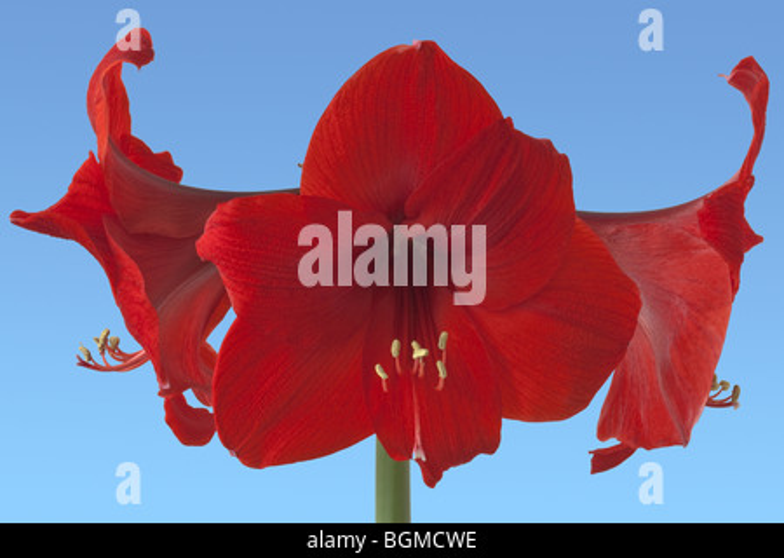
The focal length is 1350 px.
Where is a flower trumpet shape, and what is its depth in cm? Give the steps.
Position in the image: (410, 325)
Opposite edges: (222, 440), (563, 157)
Size in pixels = √((563 - 222)² + (440 - 157)²) = 443 px
Real size ≈ 16.5 cm
Depth = focal length × real size / size in pixels = 1350 × 16.5 / 443 = 50.3 cm
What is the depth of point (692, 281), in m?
0.54
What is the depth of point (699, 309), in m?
0.54
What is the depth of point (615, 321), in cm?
50.9
